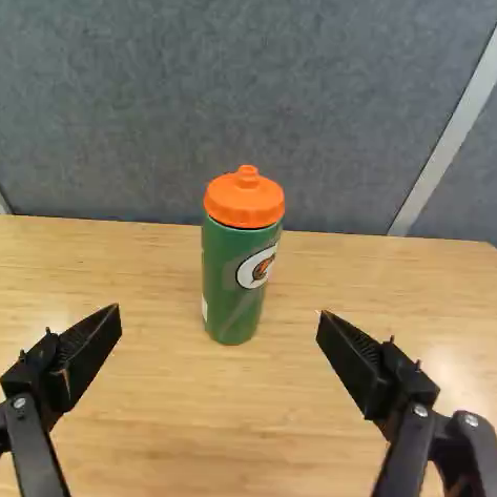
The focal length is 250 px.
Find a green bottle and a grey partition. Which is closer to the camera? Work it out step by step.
Green bottle: at (233, 278), depth: about 23.4 cm
Grey partition: at (124, 109), depth: about 40.3 cm
Compare the depths: 23.4 < 40.3
Closer to the camera: green bottle
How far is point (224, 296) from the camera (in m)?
0.256
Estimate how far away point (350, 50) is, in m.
0.341
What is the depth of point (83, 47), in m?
0.349
